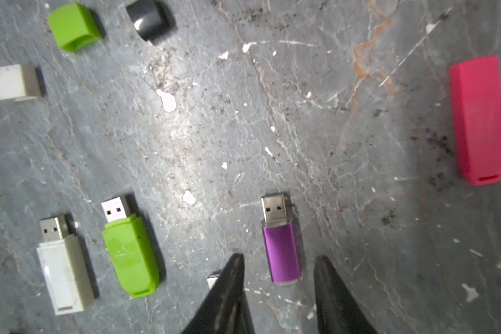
Operator: I need the purple usb drive located at 279,236 at the green cap located at 75,29. Do I move it left or right in the picture?
Robot: Left.
Operator: To put the green cap located at 75,29 at the purple usb drive located at 279,236, which way in the frame must it move? Answer with up or down.
Robot: Down.
Operator: Does the purple usb drive located at 279,236 measure over 4 centimetres across?
Robot: No.
